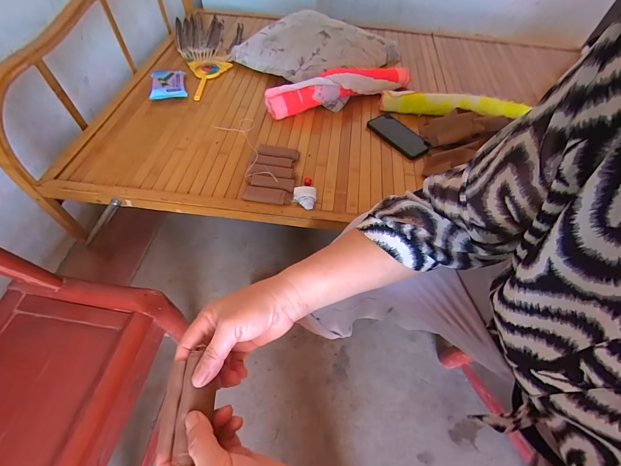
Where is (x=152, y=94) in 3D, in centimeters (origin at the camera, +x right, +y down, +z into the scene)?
(-42.1, -36.8, 79.2)

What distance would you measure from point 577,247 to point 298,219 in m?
0.456

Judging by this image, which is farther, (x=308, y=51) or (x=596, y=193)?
(x=308, y=51)

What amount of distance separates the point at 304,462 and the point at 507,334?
55.8 cm

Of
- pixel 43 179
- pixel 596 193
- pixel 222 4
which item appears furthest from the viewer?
pixel 222 4

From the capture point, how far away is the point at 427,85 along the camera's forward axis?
3.663ft

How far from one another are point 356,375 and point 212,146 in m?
0.661

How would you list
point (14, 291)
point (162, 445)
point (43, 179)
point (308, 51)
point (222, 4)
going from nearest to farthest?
point (162, 445) → point (14, 291) → point (43, 179) → point (308, 51) → point (222, 4)

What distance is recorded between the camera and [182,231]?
896 millimetres

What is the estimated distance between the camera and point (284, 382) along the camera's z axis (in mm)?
706

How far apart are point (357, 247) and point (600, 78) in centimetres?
22.2

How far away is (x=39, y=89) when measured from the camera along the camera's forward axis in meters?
0.698

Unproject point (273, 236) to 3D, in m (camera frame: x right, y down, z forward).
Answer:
(-0.115, 0.010, 0.921)

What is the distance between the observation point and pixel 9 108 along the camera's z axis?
2.117 ft

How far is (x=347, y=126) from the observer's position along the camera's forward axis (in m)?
0.810

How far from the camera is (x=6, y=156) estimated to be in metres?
0.556

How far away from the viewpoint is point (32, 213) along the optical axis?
28.70 inches

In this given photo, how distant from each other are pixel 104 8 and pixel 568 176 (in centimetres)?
101.0

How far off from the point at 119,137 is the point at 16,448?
1.989 feet

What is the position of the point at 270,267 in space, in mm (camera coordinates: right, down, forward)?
(-118, 104, 886)

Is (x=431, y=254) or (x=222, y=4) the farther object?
(x=222, y=4)

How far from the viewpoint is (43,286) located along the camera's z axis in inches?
18.67

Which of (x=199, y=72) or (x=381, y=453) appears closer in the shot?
(x=381, y=453)
